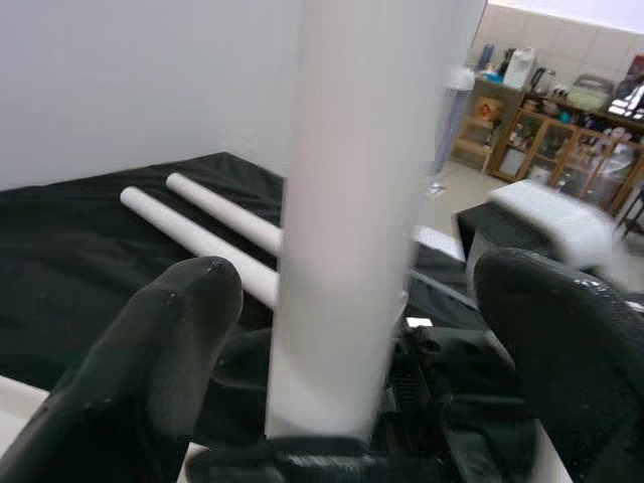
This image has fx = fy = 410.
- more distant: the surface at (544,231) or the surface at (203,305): surface at (544,231)
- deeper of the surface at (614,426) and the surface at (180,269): surface at (180,269)
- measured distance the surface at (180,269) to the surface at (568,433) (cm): 8.0
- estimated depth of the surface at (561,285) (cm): 7.6
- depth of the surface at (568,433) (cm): 7.2
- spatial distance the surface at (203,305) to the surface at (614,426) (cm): 7.2
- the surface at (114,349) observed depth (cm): 6.0
